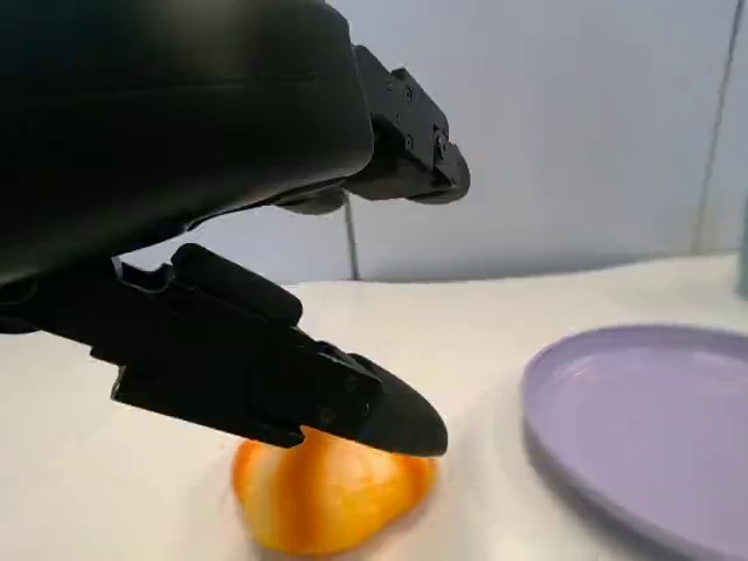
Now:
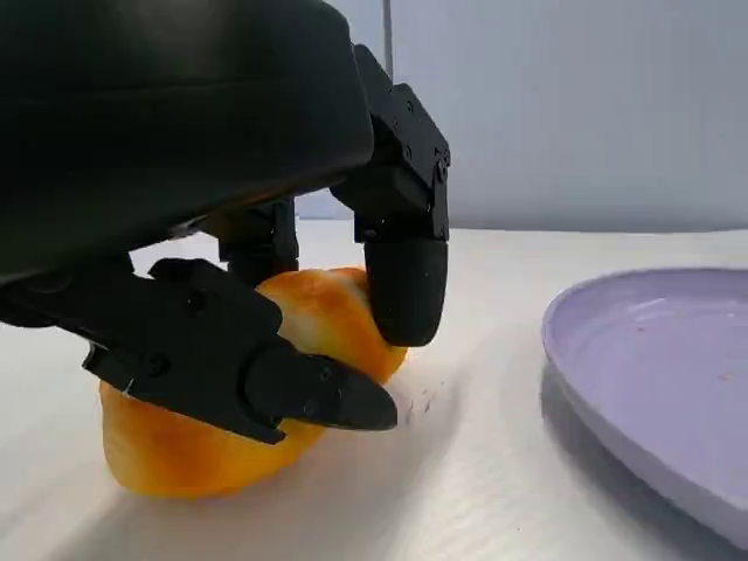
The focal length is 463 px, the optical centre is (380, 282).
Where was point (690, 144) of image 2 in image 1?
[588, 193]
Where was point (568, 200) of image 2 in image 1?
[500, 244]
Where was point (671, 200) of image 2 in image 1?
[579, 236]
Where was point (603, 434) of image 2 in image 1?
[578, 478]
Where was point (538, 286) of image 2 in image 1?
[496, 337]
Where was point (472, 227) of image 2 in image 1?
[424, 273]
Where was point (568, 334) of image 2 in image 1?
[534, 392]
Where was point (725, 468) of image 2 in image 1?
[649, 481]
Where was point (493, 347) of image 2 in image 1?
[480, 405]
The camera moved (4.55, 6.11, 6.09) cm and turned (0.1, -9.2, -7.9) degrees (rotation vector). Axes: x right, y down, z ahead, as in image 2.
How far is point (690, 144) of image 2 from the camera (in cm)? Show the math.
Same point in image 1: (588, 193)
Lens distortion: small
Corrected for the turn = (588, 193) rotated by (-0.1, 9.2, 7.9) degrees = (697, 223)
Shift in y = 223 - 144 = 79 px
Pixels from centre = 223 - 282 = -59 px
Depth = (focal length * move down - pixels from centre * move ahead) / shift = (463 * 6.11 - (-59) * 6.09) / 79 = (2828.93 - (-359.31)) / 79 = 3188.24 / 79 = 40.4 cm
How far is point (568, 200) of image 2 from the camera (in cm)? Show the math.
Same point in image 1: (500, 244)
Lens distortion: small
Corrected for the turn = (500, 244) rotated by (-0.1, 9.2, 7.9) degrees = (588, 266)
Shift in y = 266 - 200 = 66 px
Pixels from centre = 266 - 282 = -16 px
Depth = (focal length * move down - pixels from centre * move ahead) / shift = (463 * 6.11 - (-16) * 6.09) / 66 = (2828.93 - (-97.44)) / 66 = 2926.37 / 66 = 44.3 cm
